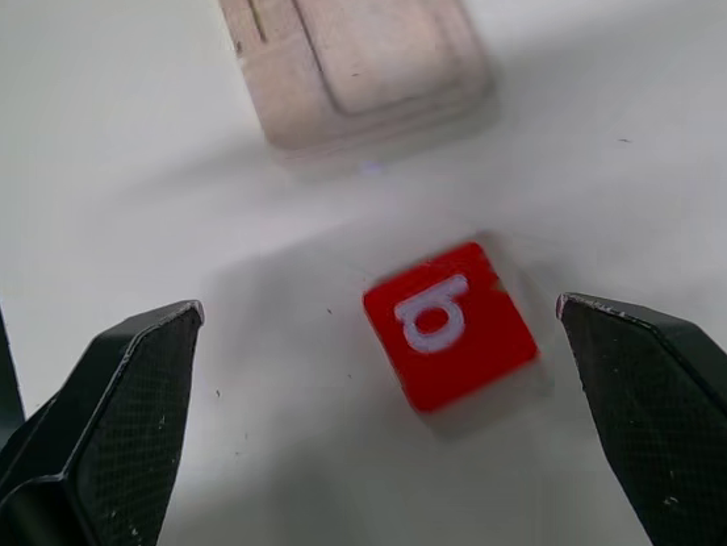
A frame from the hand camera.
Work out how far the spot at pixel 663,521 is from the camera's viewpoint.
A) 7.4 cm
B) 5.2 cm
A
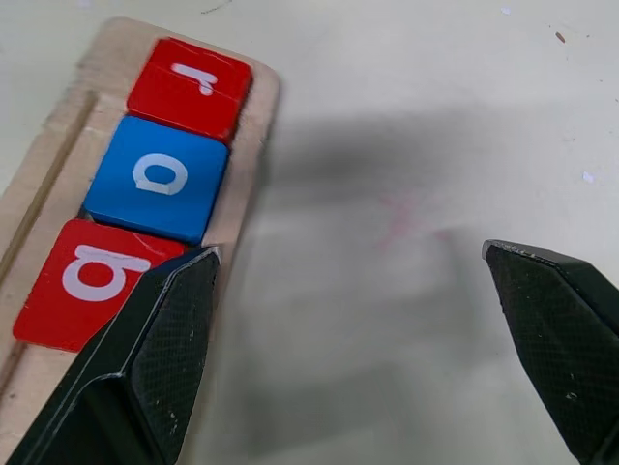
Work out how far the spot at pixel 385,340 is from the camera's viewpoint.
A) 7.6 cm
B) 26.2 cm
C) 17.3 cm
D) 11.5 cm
D
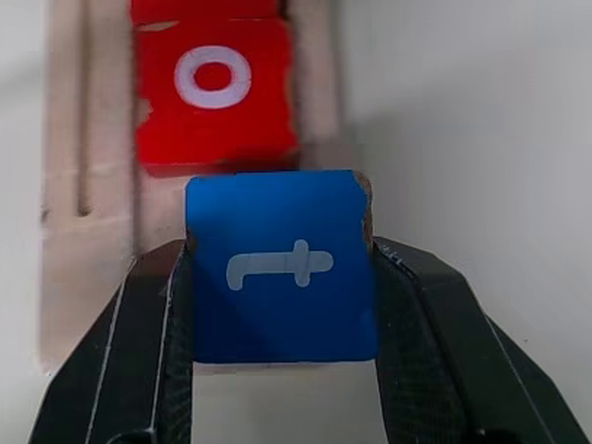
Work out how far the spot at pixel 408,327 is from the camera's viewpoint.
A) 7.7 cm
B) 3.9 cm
A
